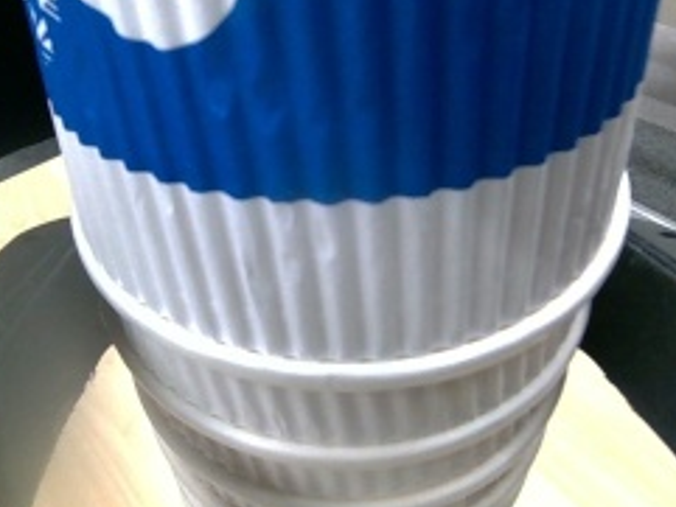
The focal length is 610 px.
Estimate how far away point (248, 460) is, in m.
0.072
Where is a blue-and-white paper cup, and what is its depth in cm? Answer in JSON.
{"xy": [340, 49], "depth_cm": 4.3}
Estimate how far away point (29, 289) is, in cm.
7.1
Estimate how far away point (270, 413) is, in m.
0.065
